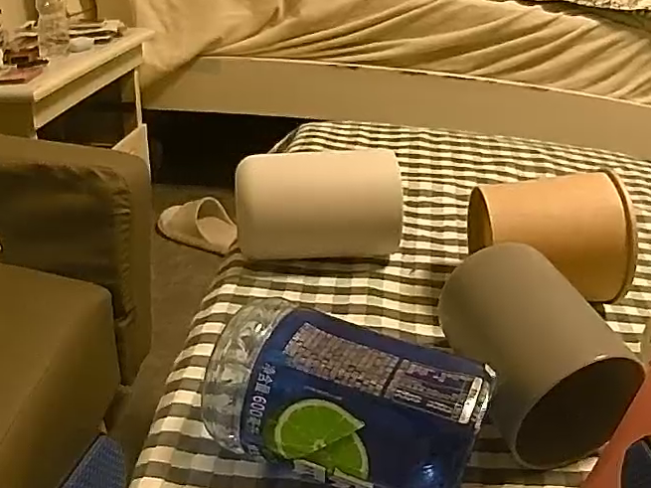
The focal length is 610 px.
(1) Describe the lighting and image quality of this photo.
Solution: The photo has warm, yellowish indoor lighting and looks a little soft and grainy.
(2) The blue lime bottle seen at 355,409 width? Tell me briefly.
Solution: The blue lime bottle seen at 355,409: about 63 millimeters.
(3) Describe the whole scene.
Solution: Several cup-like containers and a bottle with a blue label lie on their sides on a checkered cloth. Behind them is a bed with a rumpled cover, and a dark seat and a small table with clutter are on the left. A slipper lies on the floor beside the cloth-covered surface.
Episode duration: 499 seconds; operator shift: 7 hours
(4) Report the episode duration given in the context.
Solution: 499 seconds
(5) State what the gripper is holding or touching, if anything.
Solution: Nothing that can be seen.
